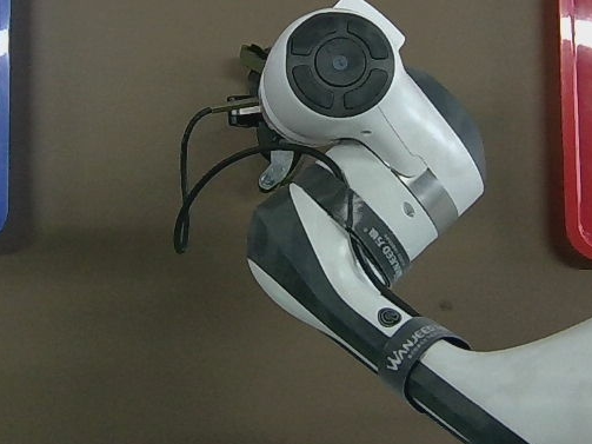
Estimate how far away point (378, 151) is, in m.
0.525
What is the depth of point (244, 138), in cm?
85.6
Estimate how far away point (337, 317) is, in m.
0.494
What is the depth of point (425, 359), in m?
0.455
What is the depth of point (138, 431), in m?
0.817
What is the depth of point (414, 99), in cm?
52.1
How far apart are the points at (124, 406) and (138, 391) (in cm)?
2.1
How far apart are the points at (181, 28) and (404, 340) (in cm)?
49.6
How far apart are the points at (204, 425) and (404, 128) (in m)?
0.463
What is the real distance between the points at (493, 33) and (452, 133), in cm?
36.8
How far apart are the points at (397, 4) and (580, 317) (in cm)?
38.1
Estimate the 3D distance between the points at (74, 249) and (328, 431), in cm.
32.2
